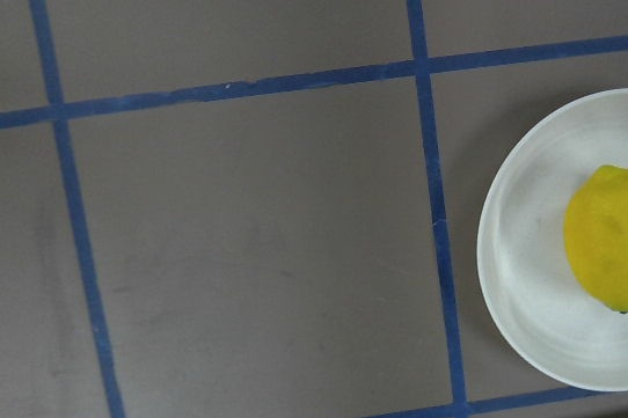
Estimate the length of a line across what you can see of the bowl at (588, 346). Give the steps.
Actual span ≈ 19.9 cm
Edge pixels: (609, 90), (609, 390)
Span in pixels = 390 − 90 = 300 px
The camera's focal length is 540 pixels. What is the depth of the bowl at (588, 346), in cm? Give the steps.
Depth = focal length × actual span / span in pixels = 540 × 19.9 / 300 = 35.8 cm
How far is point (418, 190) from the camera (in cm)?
36.5
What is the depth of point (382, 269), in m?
0.371
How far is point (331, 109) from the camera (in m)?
0.354
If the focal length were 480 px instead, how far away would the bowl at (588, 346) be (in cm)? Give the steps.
Depth = focal length × actual span / span in pixels = 480 × 19.9 / 300 = 31.8 cm
